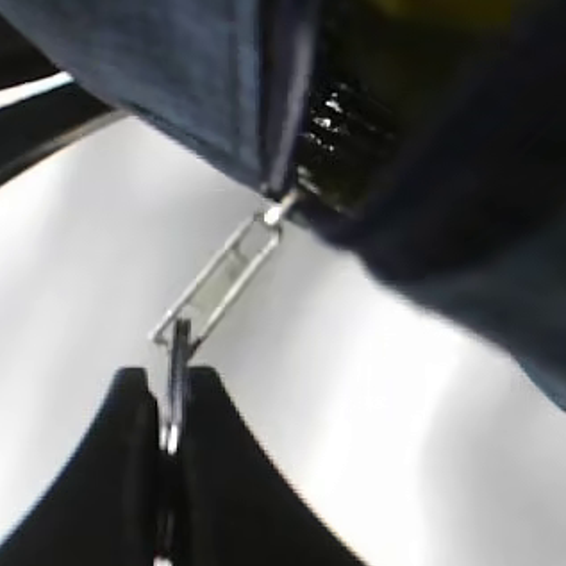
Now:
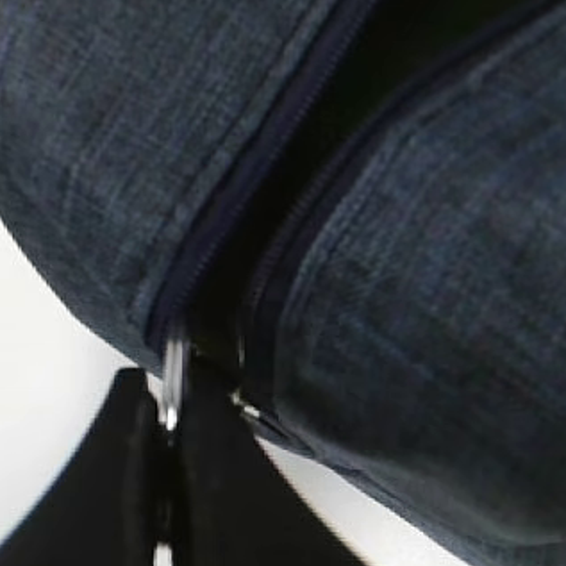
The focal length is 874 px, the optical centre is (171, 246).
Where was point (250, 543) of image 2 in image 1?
on the gripper
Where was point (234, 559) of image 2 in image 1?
on the gripper
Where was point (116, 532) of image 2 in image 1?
on the gripper
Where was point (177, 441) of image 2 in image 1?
on the gripper
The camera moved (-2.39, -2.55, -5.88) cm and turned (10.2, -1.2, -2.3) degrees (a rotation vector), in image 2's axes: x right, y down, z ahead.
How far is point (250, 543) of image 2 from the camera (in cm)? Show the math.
Match in image 1: it moves with the camera, so can't triangulate
Depth ~ 7.7 cm
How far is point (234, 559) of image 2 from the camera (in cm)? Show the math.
Match in image 1: it moves with the camera, so can't triangulate
Depth ~ 7.4 cm
